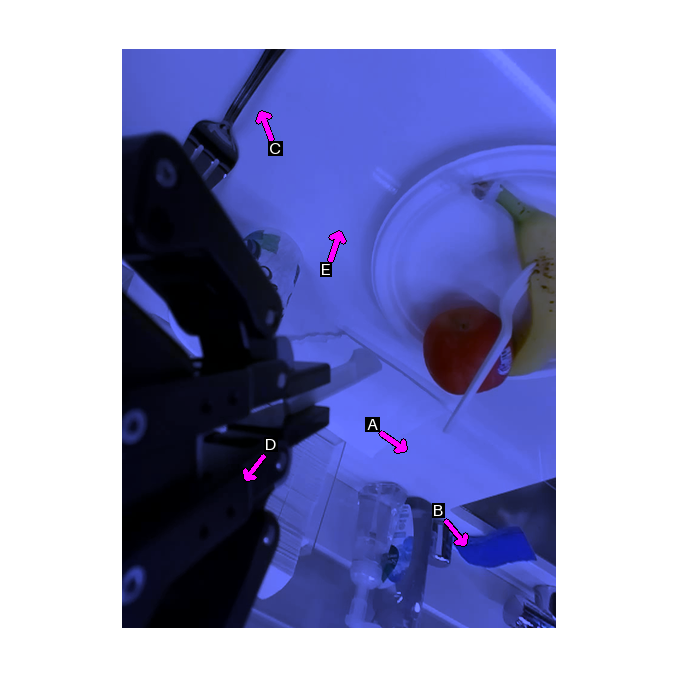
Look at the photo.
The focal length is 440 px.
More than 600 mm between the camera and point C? no
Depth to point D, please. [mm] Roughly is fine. approx. 105 mm
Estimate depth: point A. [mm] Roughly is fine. approx. 608 mm
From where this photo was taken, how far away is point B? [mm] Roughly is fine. approx. 737 mm
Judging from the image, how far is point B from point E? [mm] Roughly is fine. approx. 585 mm
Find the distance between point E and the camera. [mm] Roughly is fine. approx. 389 mm
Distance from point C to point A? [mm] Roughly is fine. approx. 451 mm
